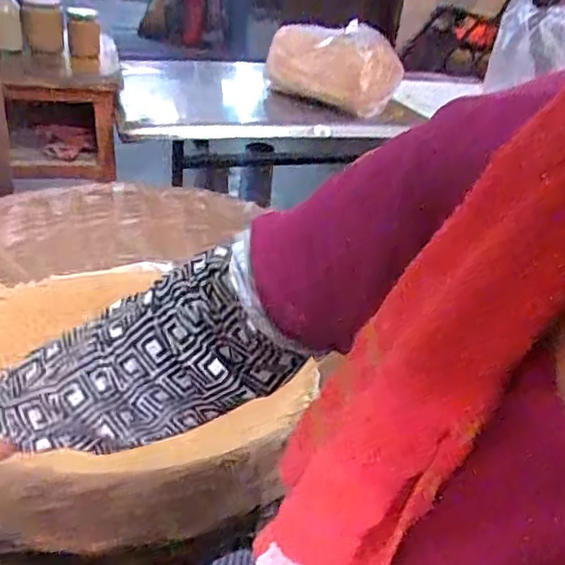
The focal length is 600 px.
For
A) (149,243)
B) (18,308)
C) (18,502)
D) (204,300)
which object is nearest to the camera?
(204,300)

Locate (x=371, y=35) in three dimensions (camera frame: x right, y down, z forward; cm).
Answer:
(19.0, -53.0, 129.4)

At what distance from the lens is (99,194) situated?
1.214m

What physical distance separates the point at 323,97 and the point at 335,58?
0.284 feet

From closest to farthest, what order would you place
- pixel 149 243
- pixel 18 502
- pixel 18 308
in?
1. pixel 18 502
2. pixel 18 308
3. pixel 149 243

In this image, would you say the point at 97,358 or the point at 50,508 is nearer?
the point at 97,358

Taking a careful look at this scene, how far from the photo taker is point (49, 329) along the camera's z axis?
1.203 metres

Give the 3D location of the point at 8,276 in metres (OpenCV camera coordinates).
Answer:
(-0.500, -0.011, 1.102)

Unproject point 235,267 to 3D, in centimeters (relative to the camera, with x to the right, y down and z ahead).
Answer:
(-3.1, -1.0, 39.8)

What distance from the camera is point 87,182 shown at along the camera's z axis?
3.950 ft

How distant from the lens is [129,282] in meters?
1.261

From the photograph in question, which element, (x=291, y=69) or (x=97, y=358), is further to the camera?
(x=291, y=69)

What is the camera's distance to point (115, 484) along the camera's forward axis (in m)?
0.618

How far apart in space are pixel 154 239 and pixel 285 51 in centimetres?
48.8

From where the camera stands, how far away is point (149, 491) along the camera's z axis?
63.5cm

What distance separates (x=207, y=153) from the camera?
1329 millimetres

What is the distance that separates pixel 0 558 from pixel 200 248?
699 mm

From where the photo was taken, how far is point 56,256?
1.161 m

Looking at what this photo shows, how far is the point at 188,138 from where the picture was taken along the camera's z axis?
48.64 inches

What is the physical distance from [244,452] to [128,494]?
130 millimetres

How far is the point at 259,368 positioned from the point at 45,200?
0.847 m

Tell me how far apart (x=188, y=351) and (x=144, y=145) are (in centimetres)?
83.6

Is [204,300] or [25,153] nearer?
[204,300]
